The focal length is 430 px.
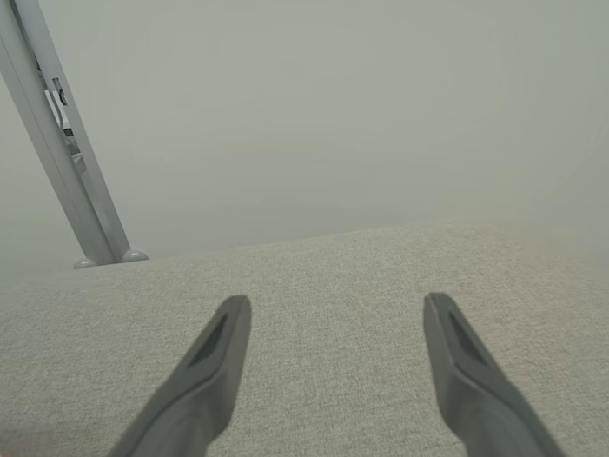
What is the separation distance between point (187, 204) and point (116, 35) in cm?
23.4

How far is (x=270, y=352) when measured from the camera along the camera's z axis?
24.9 centimetres

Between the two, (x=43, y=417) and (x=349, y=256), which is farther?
(x=349, y=256)

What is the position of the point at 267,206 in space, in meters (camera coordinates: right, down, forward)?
(-0.058, -0.034, 0.670)

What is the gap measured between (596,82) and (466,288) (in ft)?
1.647

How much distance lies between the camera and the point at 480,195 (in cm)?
67.2

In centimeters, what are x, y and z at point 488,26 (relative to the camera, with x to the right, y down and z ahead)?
(24.3, -26.7, 57.3)

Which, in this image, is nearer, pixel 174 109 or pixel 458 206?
pixel 174 109

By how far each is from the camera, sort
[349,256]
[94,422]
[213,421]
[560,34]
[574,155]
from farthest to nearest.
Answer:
[574,155] > [560,34] > [349,256] > [94,422] > [213,421]

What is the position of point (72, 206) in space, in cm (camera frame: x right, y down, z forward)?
(-34.3, -3.2, 65.7)

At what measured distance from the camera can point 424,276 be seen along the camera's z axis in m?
0.313

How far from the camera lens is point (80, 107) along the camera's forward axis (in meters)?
0.604

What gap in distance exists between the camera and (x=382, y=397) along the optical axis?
0.208 metres

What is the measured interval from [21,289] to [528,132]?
25.96 inches

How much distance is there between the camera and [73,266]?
0.690 meters

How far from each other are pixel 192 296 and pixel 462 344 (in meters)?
0.266

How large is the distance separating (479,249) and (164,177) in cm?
46.9

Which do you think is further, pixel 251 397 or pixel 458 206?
pixel 458 206

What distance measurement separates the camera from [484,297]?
0.280 m

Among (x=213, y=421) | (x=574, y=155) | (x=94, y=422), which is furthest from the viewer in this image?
(x=574, y=155)

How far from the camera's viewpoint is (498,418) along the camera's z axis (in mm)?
67

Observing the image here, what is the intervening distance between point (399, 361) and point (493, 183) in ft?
1.696

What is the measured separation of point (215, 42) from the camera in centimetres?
57.5
